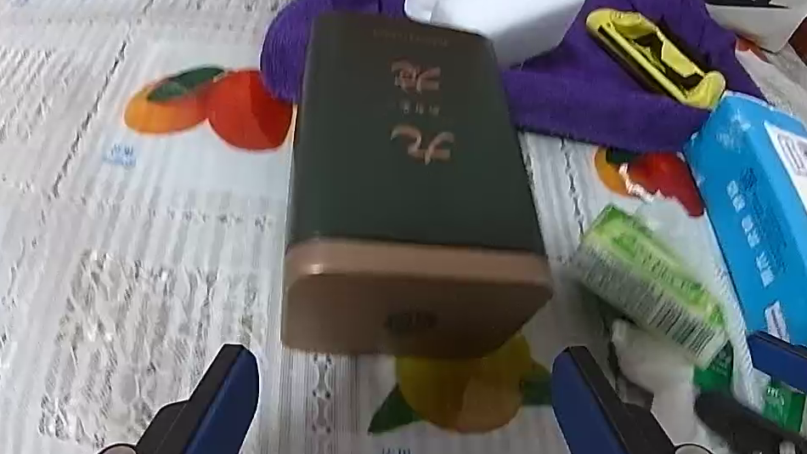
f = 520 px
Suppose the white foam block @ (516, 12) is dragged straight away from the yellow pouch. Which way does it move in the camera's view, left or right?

left

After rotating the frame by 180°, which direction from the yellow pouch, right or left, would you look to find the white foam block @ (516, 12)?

right

